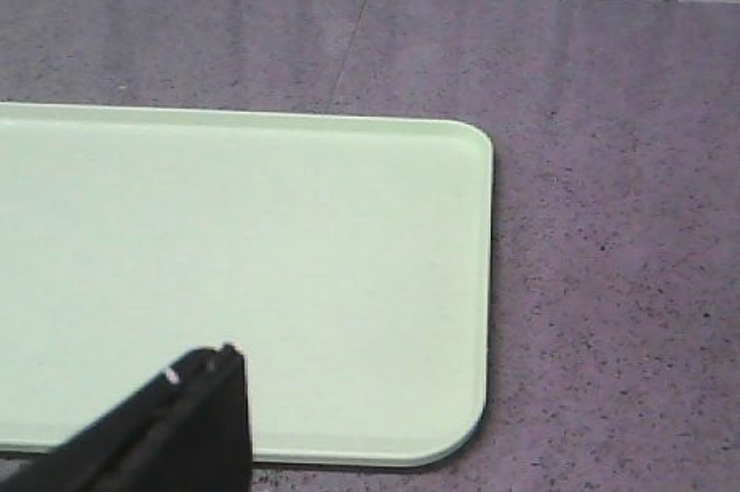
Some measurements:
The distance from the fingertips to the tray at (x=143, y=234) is 38 centimetres.
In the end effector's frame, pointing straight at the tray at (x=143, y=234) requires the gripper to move down.
